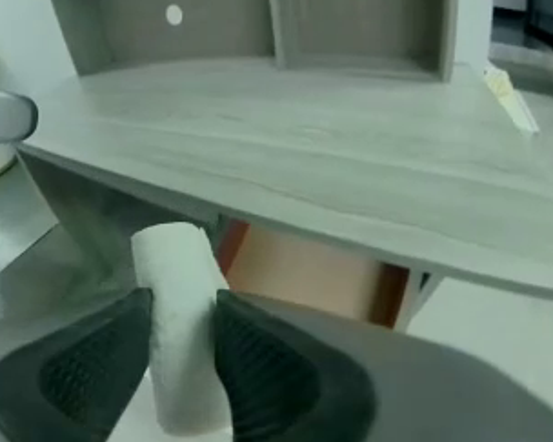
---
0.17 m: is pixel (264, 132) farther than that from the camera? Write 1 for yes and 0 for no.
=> 1
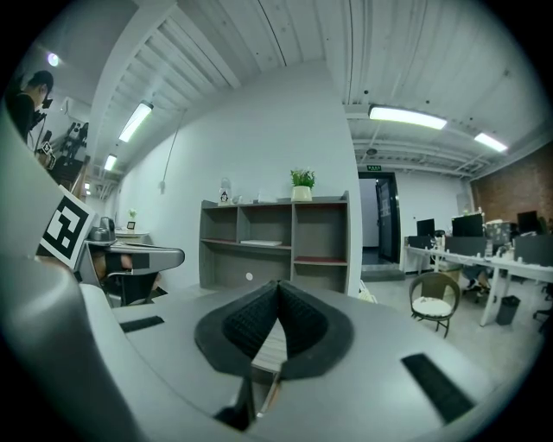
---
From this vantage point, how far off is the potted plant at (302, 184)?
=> 0.605 m
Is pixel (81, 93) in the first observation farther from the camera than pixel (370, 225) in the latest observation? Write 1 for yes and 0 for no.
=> 0
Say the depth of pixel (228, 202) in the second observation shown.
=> 0.789 m
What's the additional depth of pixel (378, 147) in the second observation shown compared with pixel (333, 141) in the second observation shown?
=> 1.200 m
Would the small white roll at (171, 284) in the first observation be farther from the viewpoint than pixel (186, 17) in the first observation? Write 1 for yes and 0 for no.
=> 0
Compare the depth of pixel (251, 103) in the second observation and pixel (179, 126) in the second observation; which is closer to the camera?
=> Pixel (251, 103) in the second observation
